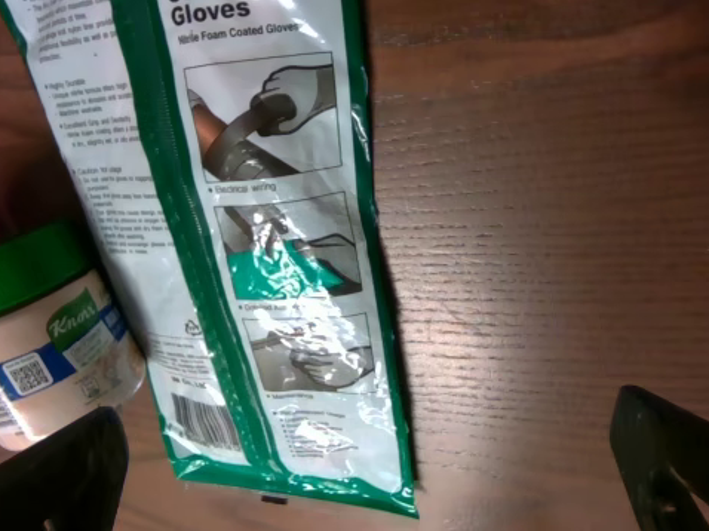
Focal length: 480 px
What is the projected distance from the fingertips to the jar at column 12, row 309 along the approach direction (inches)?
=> 3.4
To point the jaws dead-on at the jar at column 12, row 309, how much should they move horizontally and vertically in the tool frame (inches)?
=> left by 5.2 / down by 0.8
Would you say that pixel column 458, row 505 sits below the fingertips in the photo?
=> yes
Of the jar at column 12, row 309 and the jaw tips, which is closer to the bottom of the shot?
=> the jaw tips
